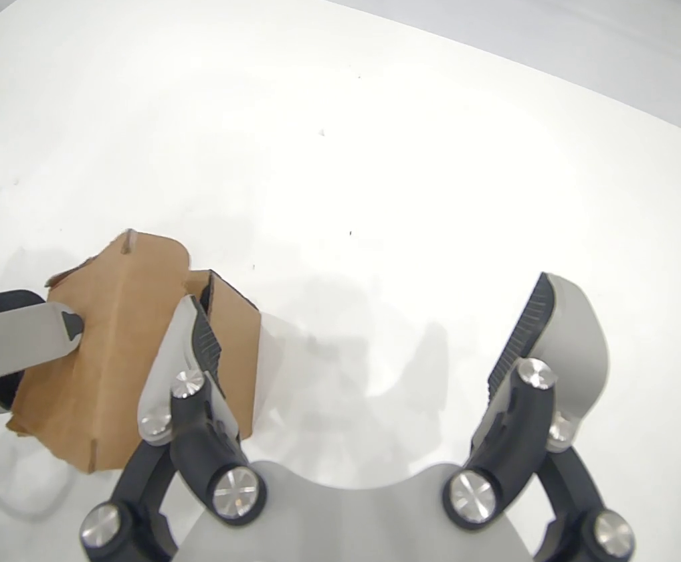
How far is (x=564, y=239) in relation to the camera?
0.801ft

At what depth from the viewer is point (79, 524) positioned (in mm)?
184

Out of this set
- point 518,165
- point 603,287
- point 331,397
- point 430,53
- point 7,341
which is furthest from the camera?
point 430,53

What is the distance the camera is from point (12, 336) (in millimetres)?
100

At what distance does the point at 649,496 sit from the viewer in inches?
7.07

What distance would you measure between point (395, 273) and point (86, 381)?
7.40 inches

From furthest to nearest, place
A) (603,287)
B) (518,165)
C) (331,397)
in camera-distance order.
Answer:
(518,165) → (603,287) → (331,397)

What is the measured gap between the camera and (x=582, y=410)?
75mm

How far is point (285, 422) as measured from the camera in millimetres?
203

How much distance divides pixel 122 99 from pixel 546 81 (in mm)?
427

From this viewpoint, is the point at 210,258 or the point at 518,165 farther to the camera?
the point at 518,165

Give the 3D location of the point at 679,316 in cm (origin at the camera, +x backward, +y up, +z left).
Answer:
(-22.0, -2.6, -25.3)

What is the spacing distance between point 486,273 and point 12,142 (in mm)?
455

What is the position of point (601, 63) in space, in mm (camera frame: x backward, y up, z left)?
(-1233, 912, -1096)

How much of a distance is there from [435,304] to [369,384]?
0.073 meters

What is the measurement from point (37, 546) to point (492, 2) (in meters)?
2.099

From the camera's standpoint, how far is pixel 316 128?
29.0 centimetres

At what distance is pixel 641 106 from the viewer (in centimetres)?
114.1

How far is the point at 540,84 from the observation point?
0.307m

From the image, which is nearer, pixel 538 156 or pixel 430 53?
pixel 538 156

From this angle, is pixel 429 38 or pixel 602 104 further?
pixel 429 38

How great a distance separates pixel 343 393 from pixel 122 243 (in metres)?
0.150

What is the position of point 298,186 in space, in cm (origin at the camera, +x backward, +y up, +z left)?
(-26.8, 7.9, 3.2)
